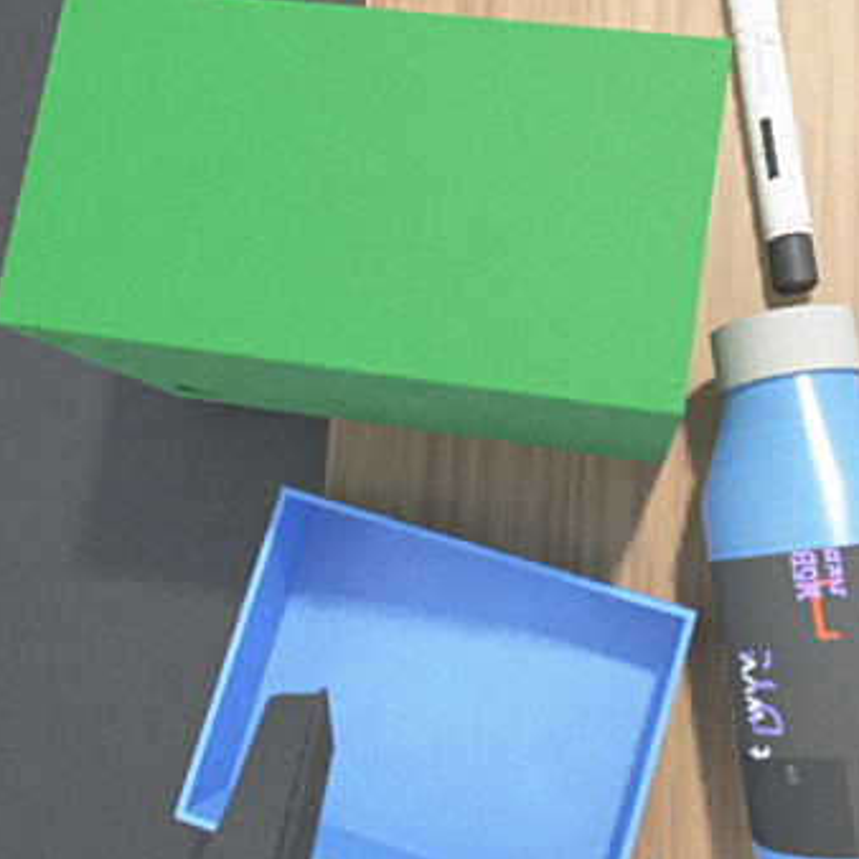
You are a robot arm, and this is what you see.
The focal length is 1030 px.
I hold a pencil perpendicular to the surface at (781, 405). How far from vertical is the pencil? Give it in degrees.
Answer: 28
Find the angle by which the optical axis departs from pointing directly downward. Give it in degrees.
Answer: 13
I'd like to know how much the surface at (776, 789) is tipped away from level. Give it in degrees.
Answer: 53
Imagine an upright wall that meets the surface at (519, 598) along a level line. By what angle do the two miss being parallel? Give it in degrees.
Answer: 90
